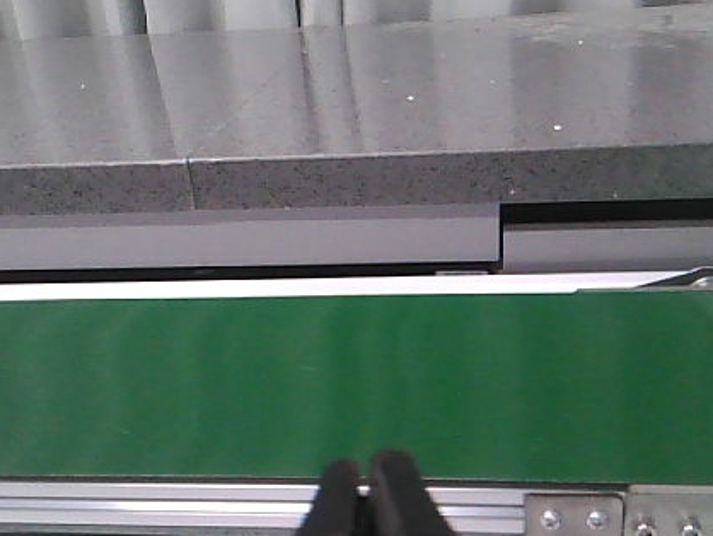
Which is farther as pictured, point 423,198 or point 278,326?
point 423,198

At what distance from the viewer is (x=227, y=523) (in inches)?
12.31

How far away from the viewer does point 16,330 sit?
1.407 feet

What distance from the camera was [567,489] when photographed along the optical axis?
28.5 centimetres

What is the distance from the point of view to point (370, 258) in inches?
24.34

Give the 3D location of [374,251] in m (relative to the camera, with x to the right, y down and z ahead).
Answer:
(0.013, -0.012, 0.615)

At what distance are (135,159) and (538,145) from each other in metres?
0.28

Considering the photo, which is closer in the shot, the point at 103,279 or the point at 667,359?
the point at 667,359

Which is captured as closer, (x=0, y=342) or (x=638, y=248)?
(x=0, y=342)

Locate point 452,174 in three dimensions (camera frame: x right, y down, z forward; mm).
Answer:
(66, -63, 570)

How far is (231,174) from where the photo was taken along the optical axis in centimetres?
59.2

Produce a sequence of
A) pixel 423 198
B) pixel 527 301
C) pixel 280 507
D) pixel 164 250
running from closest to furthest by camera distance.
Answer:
pixel 280 507 < pixel 527 301 < pixel 423 198 < pixel 164 250

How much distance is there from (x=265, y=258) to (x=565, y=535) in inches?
15.10

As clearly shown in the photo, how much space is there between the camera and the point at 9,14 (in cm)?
122.4

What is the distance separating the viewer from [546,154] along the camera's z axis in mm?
554

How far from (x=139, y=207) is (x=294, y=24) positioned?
63.5 centimetres

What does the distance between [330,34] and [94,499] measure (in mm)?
859

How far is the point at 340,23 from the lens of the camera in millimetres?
1163

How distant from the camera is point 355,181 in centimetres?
58.1

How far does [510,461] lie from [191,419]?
0.432 feet

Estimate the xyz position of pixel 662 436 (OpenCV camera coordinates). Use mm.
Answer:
(112, 61, 302)

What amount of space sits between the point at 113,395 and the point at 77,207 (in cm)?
29.0

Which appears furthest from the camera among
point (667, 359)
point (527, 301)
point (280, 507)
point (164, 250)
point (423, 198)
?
point (164, 250)
